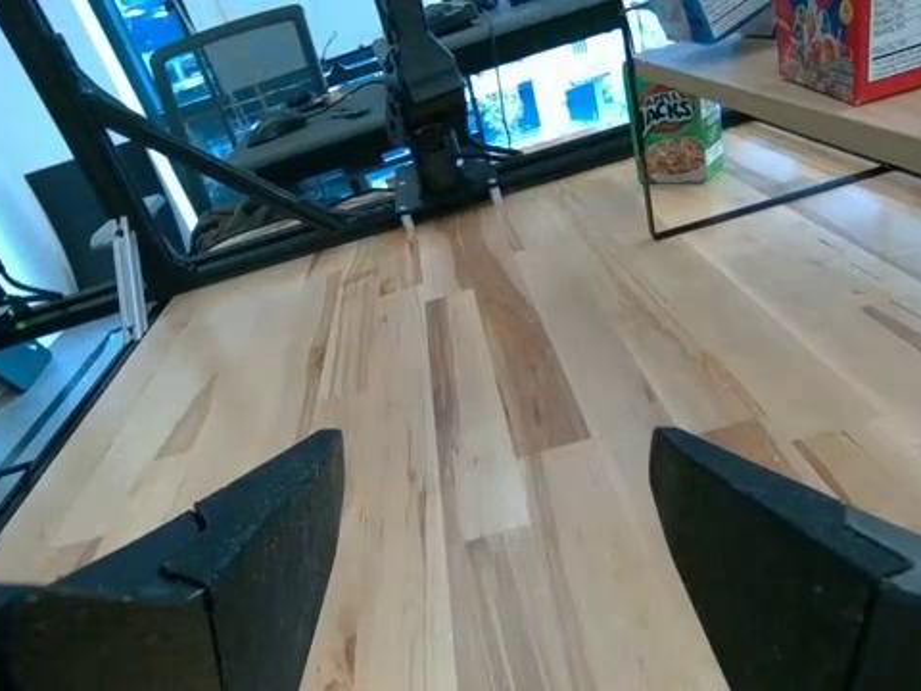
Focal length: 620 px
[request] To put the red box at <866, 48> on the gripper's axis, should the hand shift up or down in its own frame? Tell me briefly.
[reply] The gripper should go up.
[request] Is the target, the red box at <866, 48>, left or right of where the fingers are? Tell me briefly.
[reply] For the red box at <866, 48>, it's right.
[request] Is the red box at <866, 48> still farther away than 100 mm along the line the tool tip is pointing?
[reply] Yes
